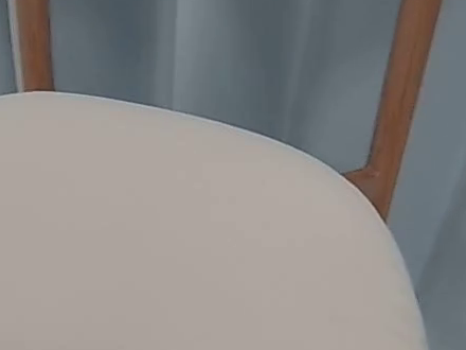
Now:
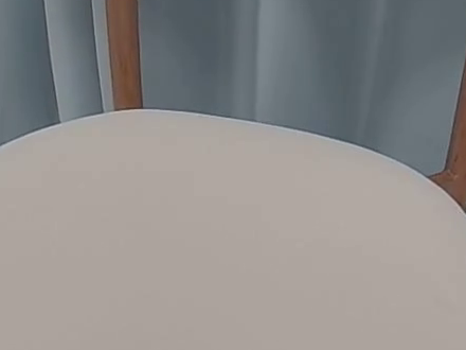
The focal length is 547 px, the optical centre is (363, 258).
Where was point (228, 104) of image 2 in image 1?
[146, 88]
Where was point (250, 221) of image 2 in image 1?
[145, 217]
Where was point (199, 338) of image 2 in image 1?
[76, 348]
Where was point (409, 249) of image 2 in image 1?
[313, 252]
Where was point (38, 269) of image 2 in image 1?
out of view
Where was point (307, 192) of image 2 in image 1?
[211, 187]
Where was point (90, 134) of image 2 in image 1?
out of view
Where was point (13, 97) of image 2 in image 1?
out of view
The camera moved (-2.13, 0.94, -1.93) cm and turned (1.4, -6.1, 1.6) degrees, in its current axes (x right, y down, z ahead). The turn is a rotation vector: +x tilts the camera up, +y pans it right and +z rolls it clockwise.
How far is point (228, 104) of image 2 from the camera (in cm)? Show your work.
Match in image 1: (146, 88)
Lens distortion: too large to triangulate
Depth ≈ 56.8 cm
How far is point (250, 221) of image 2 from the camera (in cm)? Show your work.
Match in image 1: (145, 217)
Lens distortion: too large to triangulate
Depth ≈ 31.0 cm
